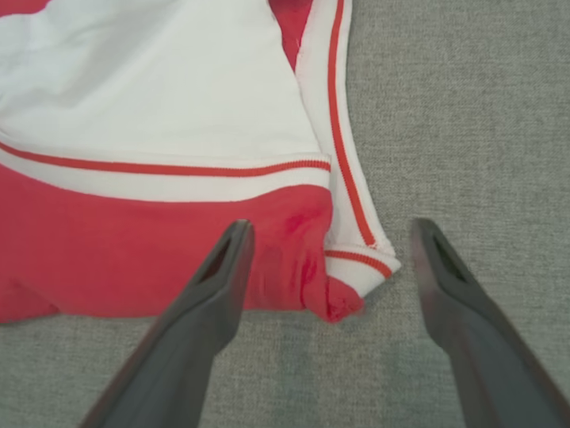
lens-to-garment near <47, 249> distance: 15.8 centimetres
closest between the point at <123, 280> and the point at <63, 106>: the point at <123, 280>
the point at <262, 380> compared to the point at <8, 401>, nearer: the point at <262, 380>
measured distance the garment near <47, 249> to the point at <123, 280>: 3.5 centimetres
